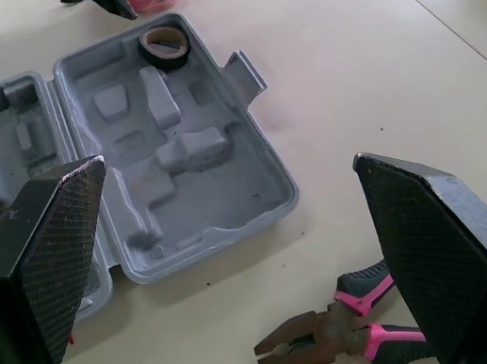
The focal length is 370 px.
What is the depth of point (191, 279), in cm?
22.9
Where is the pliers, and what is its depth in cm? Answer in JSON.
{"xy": [312, 338], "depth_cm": 19.9}
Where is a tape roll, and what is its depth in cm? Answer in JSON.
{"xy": [163, 44], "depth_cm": 31.6}
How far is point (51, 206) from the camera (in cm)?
6.9
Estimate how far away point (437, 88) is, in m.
0.278
